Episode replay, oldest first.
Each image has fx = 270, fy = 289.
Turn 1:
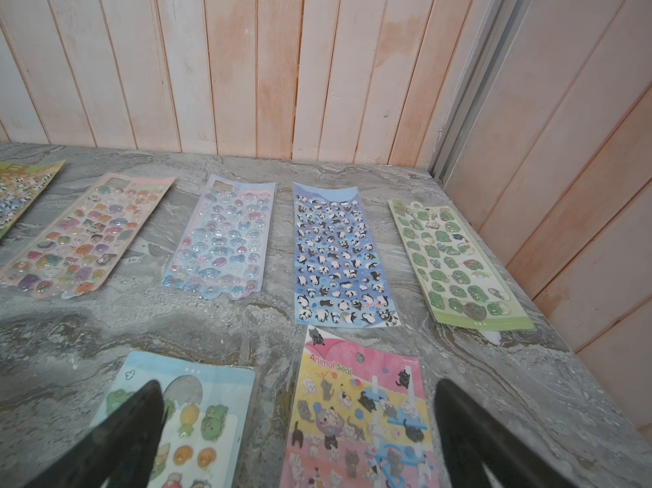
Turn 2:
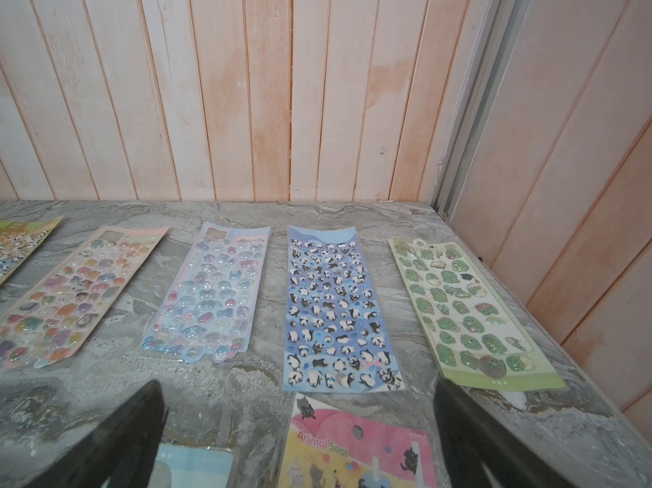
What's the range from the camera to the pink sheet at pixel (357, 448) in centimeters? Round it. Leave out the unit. 19
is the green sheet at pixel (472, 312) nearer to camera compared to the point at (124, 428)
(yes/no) No.
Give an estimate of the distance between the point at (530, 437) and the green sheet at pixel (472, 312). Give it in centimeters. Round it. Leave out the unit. 11
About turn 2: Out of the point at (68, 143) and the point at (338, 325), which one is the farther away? point at (68, 143)
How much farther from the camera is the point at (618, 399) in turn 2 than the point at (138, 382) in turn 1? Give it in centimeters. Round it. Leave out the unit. 9
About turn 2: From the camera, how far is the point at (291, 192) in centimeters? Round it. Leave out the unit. 49
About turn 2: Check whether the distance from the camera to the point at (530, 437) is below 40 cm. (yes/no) Yes.
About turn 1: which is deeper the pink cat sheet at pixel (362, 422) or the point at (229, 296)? point at (229, 296)
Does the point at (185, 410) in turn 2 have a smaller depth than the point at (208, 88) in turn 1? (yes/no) Yes.
